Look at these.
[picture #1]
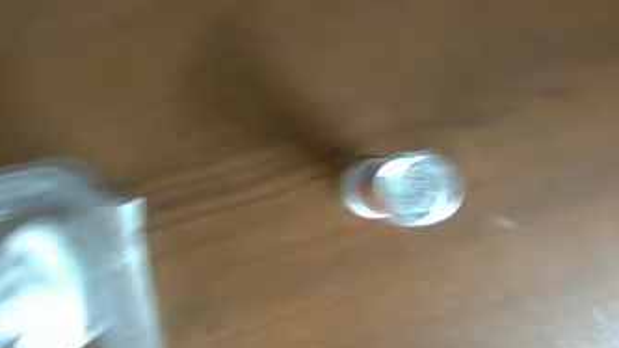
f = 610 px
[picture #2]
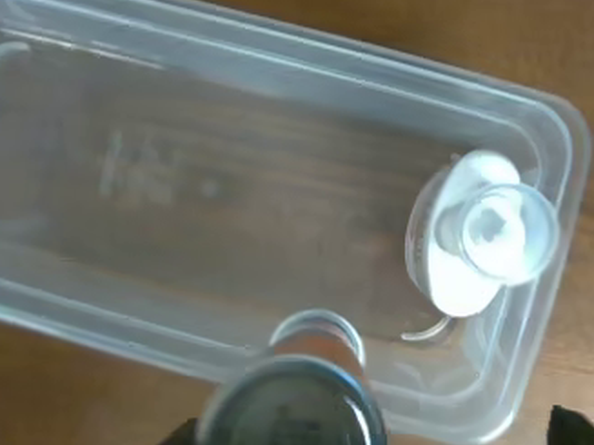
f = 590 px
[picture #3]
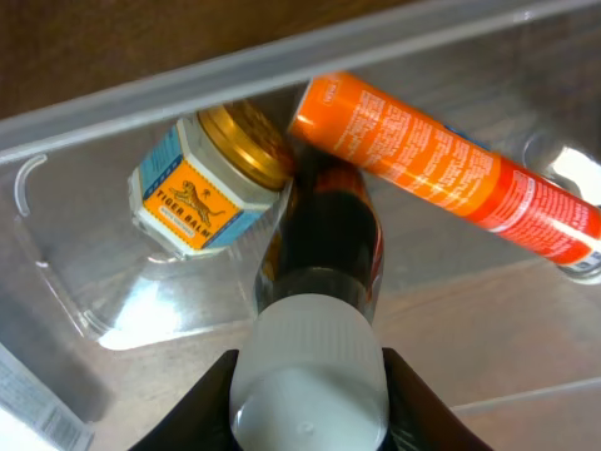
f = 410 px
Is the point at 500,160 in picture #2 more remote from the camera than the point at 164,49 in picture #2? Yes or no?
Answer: No
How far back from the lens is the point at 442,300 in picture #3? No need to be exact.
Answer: 20 centimetres
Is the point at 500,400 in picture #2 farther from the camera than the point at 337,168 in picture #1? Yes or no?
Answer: No
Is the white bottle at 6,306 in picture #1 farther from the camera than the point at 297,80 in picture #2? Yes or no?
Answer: No
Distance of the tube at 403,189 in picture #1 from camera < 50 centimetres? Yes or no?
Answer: Yes
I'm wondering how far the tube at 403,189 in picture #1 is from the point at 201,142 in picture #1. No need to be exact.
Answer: 17 centimetres
